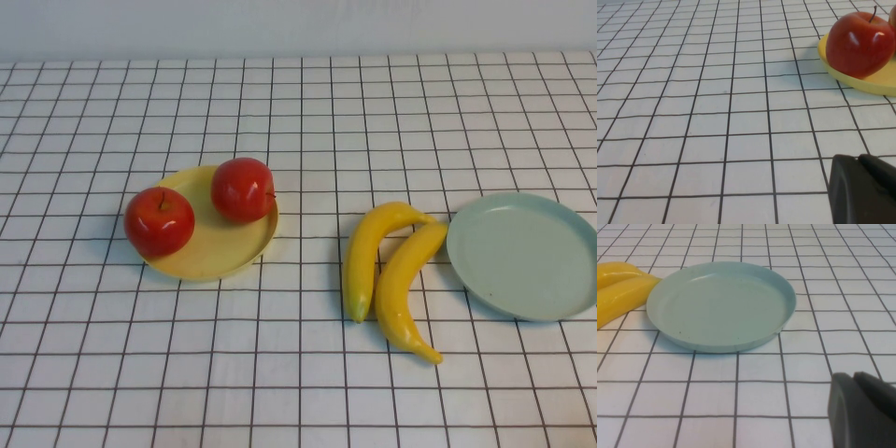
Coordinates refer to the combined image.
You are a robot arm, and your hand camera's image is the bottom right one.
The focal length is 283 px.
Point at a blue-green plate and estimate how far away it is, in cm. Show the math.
Location: (718, 303)
Edge pixels: (646, 307), (795, 307)
Apparent size = 795 − 646 = 149 px
True size ≈ 19.1 cm
Depth = focal length × true size ÷ apparent size = 283 × 19.1 ÷ 149 = 36.3 cm
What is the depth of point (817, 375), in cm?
30.2
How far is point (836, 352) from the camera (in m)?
0.328
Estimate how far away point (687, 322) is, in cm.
36.6
